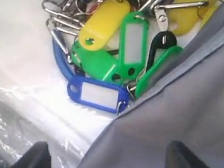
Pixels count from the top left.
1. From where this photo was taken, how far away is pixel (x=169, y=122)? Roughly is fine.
19 centimeters.
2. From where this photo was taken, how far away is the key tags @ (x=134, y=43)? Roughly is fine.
22 centimeters.
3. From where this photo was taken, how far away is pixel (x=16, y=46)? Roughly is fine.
24 centimeters.
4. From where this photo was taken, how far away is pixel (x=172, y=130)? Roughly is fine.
19 centimeters.
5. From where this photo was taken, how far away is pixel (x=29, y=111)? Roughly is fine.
24 centimeters.
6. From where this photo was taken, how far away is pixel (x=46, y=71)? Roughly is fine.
24 centimeters.
